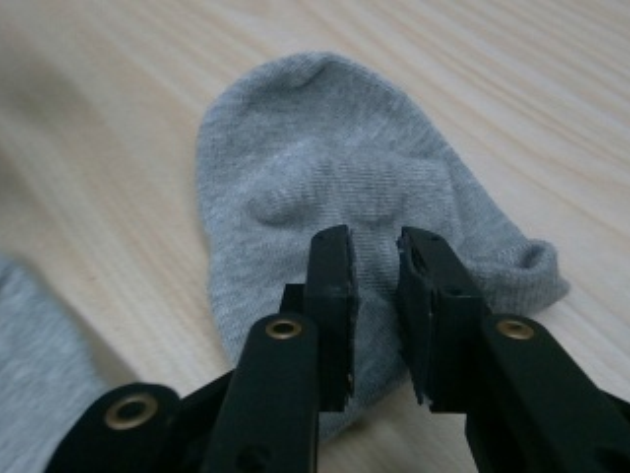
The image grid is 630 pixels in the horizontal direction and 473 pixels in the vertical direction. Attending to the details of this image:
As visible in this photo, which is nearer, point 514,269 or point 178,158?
point 514,269

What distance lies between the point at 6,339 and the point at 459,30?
0.176 meters

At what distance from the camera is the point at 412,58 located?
0.503 feet

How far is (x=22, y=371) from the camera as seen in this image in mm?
113

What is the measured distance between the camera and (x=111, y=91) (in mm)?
156

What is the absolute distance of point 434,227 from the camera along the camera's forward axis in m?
0.099

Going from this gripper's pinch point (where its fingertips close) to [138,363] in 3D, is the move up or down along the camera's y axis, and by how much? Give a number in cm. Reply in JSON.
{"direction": "down", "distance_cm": 2.7}

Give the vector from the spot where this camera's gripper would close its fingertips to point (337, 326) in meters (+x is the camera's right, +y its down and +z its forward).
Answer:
(-0.011, 0.008, -0.043)

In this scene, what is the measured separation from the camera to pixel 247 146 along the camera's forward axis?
11.2 centimetres

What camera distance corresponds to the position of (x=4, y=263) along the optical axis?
0.406ft

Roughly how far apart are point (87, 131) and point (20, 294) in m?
0.059

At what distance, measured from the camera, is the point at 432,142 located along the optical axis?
0.362ft

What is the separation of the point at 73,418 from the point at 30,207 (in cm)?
6.8

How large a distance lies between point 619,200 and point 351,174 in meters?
0.087

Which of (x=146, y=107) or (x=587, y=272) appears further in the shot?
(x=146, y=107)

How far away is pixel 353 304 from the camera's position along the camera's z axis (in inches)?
2.79

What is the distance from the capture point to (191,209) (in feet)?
0.436

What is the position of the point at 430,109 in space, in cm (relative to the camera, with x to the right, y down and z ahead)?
(3.9, -4.3, 14.3)

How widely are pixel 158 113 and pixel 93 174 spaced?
0.030m

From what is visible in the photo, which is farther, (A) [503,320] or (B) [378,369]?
(B) [378,369]

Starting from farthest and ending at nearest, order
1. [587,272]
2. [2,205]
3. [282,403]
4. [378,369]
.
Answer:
[2,205], [587,272], [378,369], [282,403]

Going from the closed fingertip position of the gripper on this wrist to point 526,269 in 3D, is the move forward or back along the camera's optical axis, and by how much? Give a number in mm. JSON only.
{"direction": "back", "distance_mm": 22}

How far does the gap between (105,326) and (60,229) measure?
0.119 feet

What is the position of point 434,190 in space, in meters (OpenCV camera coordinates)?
(0.028, -0.011, 0.099)

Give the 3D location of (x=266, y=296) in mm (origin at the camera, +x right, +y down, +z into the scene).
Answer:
(-11, 14, 100)

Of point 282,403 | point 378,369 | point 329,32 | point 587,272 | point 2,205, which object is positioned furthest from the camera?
point 329,32

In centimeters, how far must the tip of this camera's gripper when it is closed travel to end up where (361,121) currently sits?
3.8
